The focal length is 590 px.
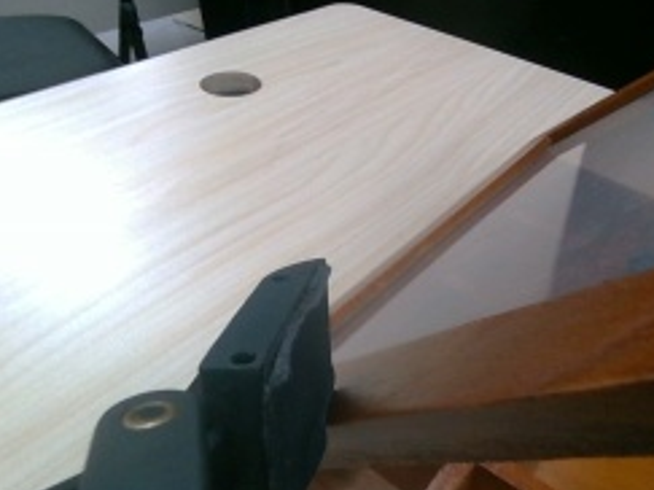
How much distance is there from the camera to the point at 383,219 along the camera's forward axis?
366mm

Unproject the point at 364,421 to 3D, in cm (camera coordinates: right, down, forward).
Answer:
(0.6, 2.7, 8.8)

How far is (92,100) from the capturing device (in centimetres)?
48.1

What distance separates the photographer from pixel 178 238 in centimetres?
35.1

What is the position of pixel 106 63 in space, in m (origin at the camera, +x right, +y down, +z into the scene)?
(-0.378, -0.317, 1.104)

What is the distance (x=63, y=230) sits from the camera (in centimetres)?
35.6

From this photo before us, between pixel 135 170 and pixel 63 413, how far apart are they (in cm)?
18.7

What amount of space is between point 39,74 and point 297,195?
33.24 inches

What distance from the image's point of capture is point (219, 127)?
17.83 inches

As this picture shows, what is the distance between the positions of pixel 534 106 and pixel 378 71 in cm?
14.6

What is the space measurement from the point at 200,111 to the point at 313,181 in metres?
0.130

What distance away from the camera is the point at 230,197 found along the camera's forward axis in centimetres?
38.2

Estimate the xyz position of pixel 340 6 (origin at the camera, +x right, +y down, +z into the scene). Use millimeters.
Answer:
(18, -271, 680)

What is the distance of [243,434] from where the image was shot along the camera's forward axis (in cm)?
7.6

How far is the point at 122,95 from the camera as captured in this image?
49.0 cm

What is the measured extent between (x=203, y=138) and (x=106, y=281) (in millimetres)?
151

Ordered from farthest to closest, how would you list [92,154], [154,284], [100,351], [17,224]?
[92,154] → [17,224] → [154,284] → [100,351]

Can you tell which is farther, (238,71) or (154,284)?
(238,71)

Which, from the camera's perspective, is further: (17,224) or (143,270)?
(17,224)

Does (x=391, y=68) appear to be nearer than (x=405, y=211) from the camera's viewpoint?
No

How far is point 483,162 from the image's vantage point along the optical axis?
16.52 inches

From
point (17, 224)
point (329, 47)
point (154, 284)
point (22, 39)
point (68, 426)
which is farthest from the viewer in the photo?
point (22, 39)

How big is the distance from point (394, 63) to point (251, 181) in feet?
0.781
